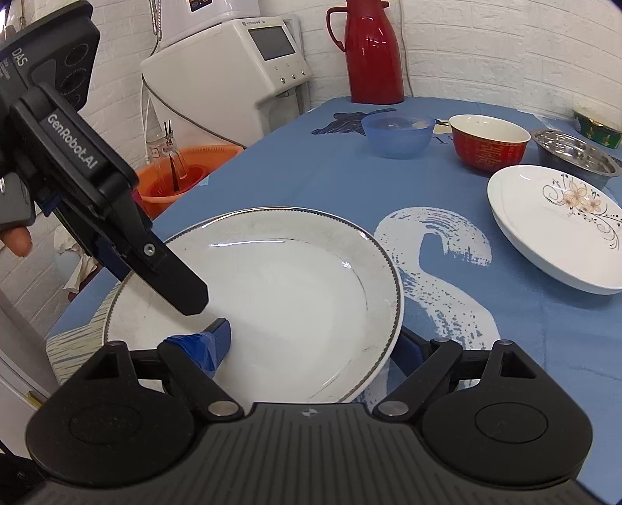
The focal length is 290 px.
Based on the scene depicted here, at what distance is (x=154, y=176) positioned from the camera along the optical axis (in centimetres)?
74.7

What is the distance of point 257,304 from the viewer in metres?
0.164

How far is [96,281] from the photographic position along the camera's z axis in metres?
0.270

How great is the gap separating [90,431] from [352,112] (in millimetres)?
665

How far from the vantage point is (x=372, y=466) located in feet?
0.131

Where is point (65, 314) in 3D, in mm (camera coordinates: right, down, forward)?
(-273, 67, 233)

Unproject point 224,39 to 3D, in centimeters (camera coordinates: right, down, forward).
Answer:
(-20.5, -50.9, 52.7)

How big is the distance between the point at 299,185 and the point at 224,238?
16.4 cm

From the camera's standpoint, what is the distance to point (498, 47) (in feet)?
1.545

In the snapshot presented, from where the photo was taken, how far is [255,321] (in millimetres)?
156

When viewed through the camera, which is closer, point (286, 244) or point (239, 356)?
point (239, 356)

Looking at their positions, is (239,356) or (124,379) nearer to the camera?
(124,379)

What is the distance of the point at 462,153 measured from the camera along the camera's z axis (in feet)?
0.982

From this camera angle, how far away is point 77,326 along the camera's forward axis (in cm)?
21.7

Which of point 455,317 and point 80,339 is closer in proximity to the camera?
point 455,317

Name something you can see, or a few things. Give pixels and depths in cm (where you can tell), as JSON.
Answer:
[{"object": "orange basin", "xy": [210, 156], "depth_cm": 77.7}, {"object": "red thermos", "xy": [373, 58], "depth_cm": 56.0}, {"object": "red bowl", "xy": [488, 144], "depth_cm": 25.6}, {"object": "floral plate", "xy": [556, 222], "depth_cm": 21.1}, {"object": "blue bowl", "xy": [397, 134], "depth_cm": 32.5}, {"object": "steel bowl", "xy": [575, 155]}]

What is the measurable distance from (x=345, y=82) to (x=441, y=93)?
0.895 ft

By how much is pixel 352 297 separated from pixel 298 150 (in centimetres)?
33.9
